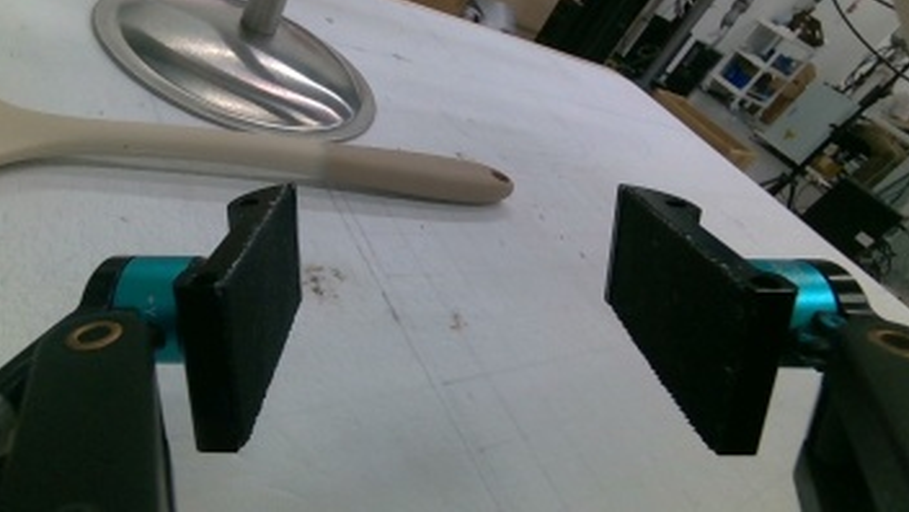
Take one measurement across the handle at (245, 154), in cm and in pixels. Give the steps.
Real span ≈ 21.2 cm
Endpoints: (33, 130), (513, 186)
Apparent span = √((513 - 33)² + (186 - 130)²) = 483 px
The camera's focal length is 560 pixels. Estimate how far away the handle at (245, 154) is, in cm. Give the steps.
Distance = focal length × real span / apparent span = 560 × 21.2 / 483 = 24.6 cm
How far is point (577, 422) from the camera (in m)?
0.203
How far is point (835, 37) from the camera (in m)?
4.395
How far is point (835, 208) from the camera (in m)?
2.587
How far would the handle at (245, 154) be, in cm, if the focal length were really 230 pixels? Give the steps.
Distance = focal length × real span / apparent span = 230 × 21.2 / 483 = 10.1 cm
